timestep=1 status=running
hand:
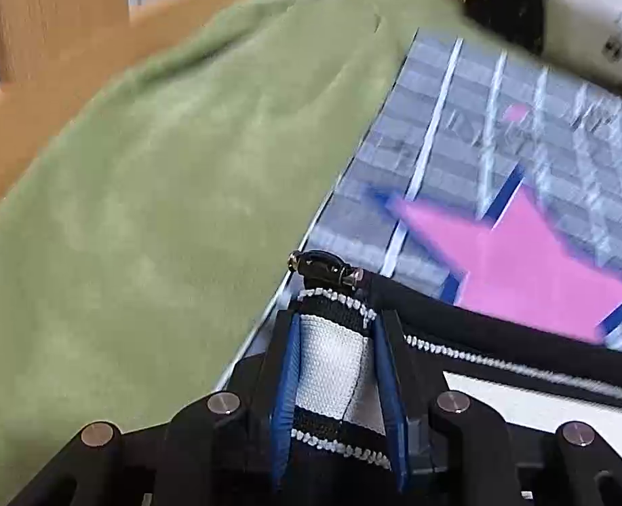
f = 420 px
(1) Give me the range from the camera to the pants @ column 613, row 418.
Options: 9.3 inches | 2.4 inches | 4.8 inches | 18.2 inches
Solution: 4.8 inches
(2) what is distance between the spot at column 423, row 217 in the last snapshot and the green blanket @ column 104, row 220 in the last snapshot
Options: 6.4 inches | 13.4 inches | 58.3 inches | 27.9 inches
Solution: 6.4 inches
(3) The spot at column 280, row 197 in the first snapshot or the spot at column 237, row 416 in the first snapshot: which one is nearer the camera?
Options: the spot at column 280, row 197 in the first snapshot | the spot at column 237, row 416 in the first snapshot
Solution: the spot at column 237, row 416 in the first snapshot
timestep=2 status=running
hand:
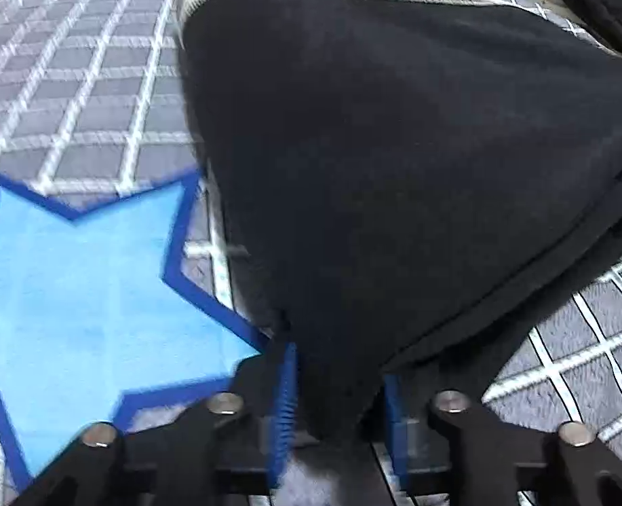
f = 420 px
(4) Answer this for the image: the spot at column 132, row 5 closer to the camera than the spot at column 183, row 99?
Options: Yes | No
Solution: No
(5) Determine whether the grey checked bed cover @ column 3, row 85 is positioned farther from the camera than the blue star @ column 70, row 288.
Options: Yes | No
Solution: Yes
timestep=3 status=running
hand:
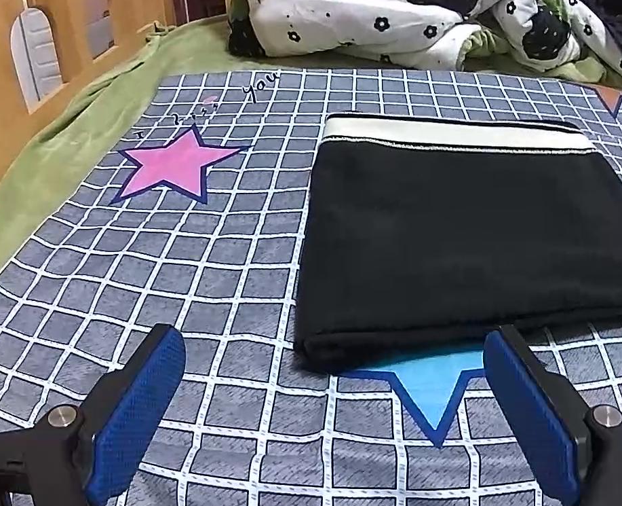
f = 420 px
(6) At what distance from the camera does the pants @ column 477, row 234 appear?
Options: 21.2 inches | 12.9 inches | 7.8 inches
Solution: 12.9 inches
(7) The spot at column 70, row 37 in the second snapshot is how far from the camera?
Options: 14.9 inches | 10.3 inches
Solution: 10.3 inches
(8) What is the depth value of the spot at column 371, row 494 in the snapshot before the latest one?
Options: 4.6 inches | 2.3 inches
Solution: 4.6 inches
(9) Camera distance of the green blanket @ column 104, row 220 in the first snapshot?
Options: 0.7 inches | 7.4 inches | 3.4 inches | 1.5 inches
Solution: 7.4 inches
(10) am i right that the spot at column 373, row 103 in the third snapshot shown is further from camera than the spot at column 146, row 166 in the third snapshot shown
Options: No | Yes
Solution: Yes
